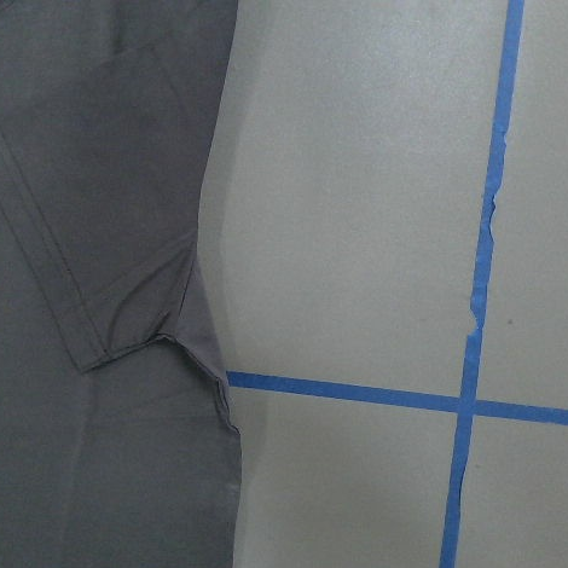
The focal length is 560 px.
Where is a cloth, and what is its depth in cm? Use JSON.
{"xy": [63, 435], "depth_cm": 36.4}
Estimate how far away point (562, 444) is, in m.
0.352
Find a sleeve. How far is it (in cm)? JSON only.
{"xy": [93, 169], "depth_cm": 36.5}
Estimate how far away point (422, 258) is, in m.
0.356
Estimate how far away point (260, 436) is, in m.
0.361
